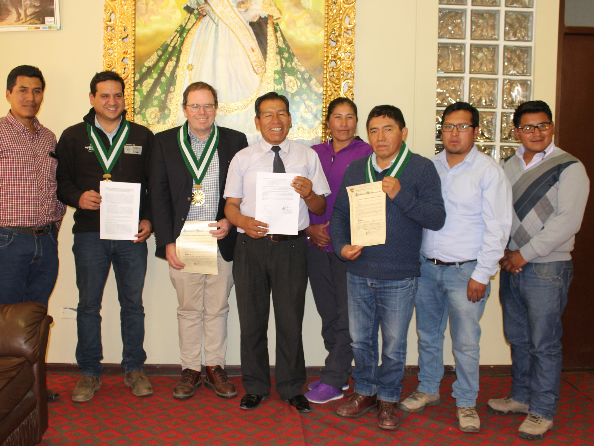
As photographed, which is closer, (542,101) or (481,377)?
(542,101)

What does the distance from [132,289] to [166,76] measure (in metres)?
1.61

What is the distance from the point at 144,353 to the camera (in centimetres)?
320

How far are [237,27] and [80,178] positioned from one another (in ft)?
5.24

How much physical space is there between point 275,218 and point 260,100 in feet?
2.43

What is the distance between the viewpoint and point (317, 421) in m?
2.72

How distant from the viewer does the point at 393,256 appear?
2528mm

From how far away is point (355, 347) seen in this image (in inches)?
108

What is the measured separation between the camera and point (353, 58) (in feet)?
11.1

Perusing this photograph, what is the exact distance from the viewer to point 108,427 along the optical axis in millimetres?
2614

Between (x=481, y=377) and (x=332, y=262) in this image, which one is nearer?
(x=332, y=262)

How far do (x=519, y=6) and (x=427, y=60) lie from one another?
2.79 ft

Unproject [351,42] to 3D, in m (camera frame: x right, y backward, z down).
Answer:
(0.41, -3.37, -1.35)

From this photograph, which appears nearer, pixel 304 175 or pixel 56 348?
pixel 304 175

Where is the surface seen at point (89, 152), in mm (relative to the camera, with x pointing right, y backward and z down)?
(-1378, -2961, -471)

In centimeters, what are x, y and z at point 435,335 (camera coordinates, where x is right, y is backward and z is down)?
(87, -284, 70)

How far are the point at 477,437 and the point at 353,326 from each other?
0.93 metres

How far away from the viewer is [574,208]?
8.39 feet

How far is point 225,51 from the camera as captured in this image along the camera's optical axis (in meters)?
3.40

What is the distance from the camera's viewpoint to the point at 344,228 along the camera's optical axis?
8.80 feet

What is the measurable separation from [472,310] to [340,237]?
0.87 m
